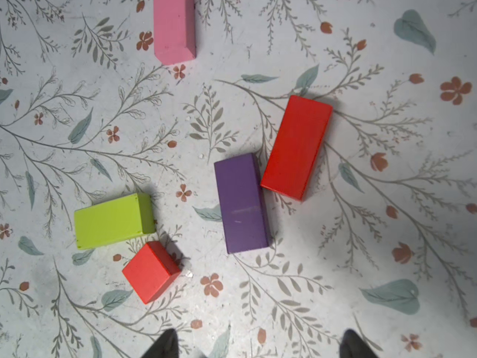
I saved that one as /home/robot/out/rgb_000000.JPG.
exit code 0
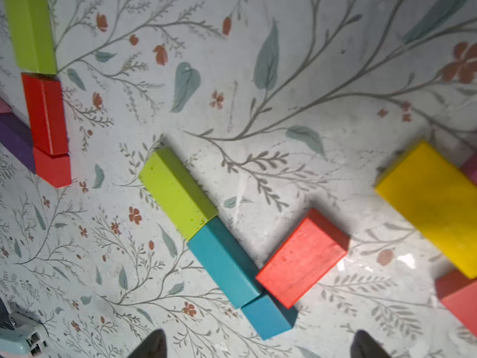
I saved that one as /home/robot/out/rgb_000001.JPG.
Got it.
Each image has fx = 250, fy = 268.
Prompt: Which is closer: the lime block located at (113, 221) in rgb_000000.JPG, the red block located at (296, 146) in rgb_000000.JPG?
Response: The nearer one is the red block.

